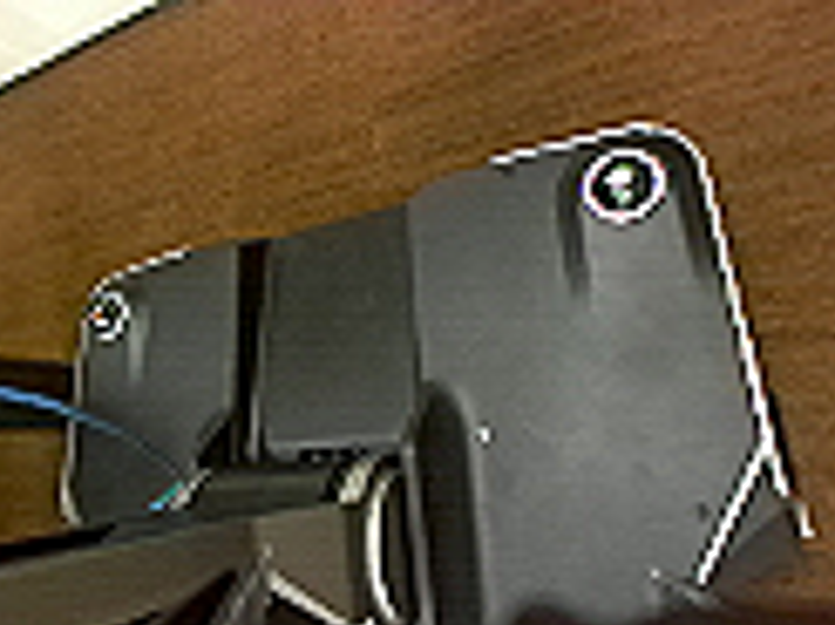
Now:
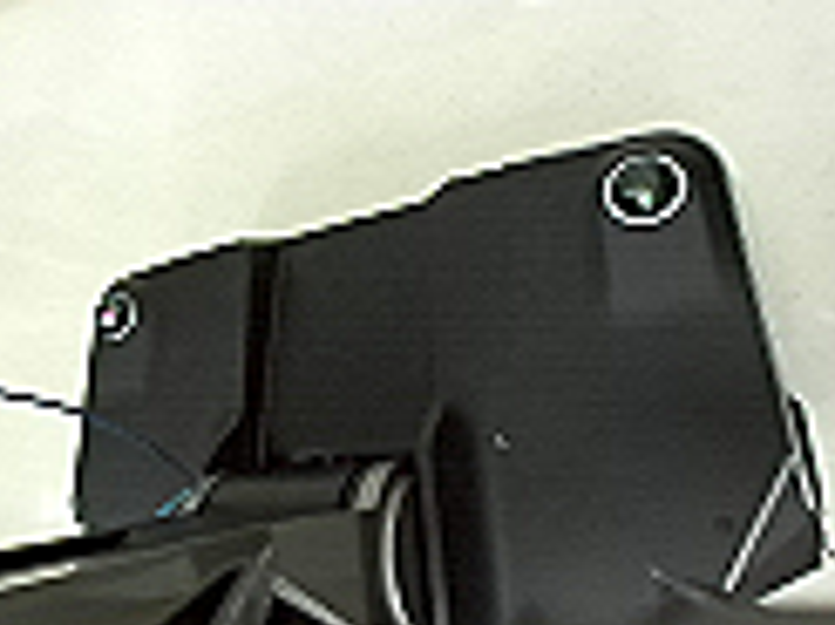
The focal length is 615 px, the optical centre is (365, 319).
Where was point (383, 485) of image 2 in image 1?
[369, 479]
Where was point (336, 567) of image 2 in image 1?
[321, 559]
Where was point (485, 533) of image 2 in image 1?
[469, 524]
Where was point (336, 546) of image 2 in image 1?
[321, 539]
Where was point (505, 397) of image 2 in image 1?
[489, 391]
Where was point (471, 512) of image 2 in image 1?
[456, 505]
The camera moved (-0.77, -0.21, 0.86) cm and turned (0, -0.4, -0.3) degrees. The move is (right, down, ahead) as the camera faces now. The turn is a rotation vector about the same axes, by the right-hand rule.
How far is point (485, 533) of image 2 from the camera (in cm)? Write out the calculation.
Same point in image 1: (469, 524)
Lens distortion: small
With the camera's turn undone = (469, 524) rotated by (0, 0.4, 0.3) degrees = (472, 525)
Disparity in x = 472 - 485 = -13 px
Pixels from centre = 472 - 365 = 107 px
Depth = (focal length · move right - pixels from centre · move ahead) / disparity = (615 · (-0.77) - 107 · 0.86) / (-13) = (-473.55 - 92.02) / (-13) = -565.57 / (-13) = 43.5 cm
